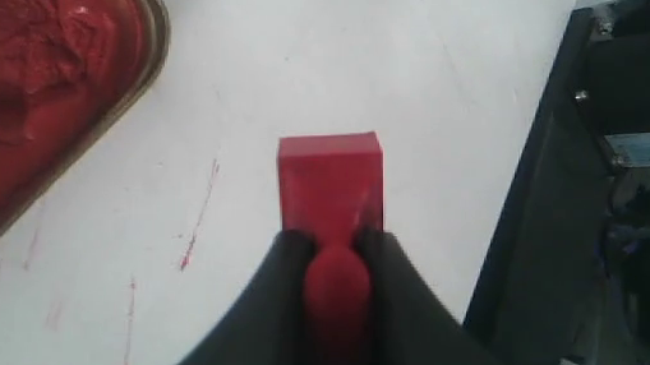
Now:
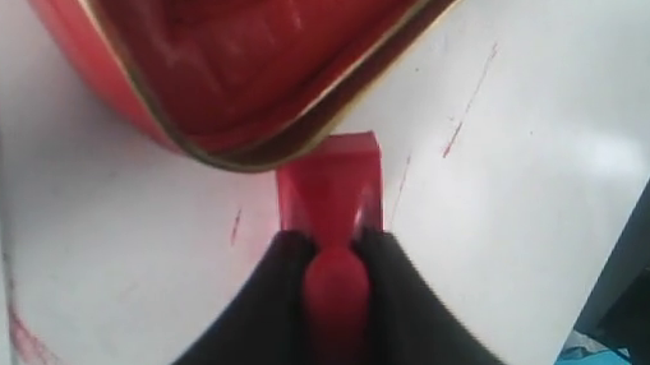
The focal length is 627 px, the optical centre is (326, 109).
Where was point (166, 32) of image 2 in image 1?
out of view
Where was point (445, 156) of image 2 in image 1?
[182, 268]
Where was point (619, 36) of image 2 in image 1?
[389, 105]
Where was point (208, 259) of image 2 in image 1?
out of view
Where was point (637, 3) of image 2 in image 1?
[401, 72]
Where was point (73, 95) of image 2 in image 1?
out of view
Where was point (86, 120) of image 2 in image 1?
out of view
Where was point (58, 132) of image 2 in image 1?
out of view
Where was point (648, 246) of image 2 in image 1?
[567, 267]
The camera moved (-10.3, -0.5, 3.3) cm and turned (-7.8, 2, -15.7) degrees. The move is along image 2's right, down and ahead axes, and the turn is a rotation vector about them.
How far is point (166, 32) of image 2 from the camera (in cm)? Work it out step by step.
Same point in image 1: out of view, so can't triangulate
Estimated depth ~ 10.2 cm
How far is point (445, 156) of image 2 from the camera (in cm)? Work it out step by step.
Same point in image 1: (182, 268)
Lens distortion: small
With the camera's turn undone = (182, 268) rotated by (7.8, -2, 15.7) degrees = (136, 135)
Parallax in x = 136 - 445 = -309 px
Pixels from centre = 136 - 326 = -190 px
Depth = (focal length * move right - pixels from centre * move ahead) / parallax = (627 * (-10.3) - (-190) * 3.3) / (-309) = (-6458.1 - (-627)) / (-309) = -5831.1 / (-309) = 18.9 cm
